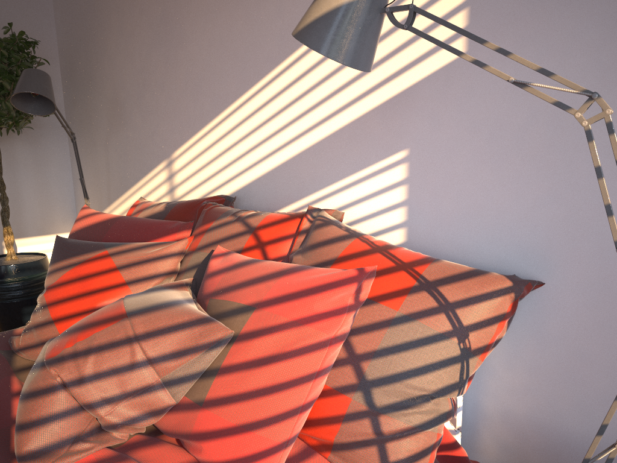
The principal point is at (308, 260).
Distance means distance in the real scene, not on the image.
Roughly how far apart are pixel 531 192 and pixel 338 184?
0.73 m

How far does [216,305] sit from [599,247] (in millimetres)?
1028

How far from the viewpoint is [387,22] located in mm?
1698

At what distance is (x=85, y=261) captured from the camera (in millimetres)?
2018

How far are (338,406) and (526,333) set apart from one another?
591mm

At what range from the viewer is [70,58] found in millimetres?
3646

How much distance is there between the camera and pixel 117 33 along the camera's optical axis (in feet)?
10.1

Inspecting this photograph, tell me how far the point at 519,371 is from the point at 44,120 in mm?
3605

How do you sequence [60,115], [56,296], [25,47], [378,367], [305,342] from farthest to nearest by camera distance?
[25,47] > [60,115] > [56,296] > [378,367] > [305,342]

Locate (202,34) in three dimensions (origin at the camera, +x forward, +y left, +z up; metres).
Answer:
(2.46, 0.49, 1.04)

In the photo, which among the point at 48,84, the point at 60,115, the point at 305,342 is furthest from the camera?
the point at 60,115

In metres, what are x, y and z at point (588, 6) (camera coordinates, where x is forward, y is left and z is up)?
(1.27, -0.67, 0.60)

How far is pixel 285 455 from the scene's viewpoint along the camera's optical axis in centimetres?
125

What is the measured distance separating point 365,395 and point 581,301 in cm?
62

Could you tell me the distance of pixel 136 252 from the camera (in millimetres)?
2009

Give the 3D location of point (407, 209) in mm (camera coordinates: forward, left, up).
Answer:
(1758, -327, 169)

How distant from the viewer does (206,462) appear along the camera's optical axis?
125 cm

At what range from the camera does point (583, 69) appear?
1.30 meters

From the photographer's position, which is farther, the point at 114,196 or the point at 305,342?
the point at 114,196

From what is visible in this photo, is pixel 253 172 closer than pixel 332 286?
No

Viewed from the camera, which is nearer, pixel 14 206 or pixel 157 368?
pixel 157 368

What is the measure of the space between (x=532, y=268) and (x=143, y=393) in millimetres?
1089

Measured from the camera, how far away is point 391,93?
5.68 feet
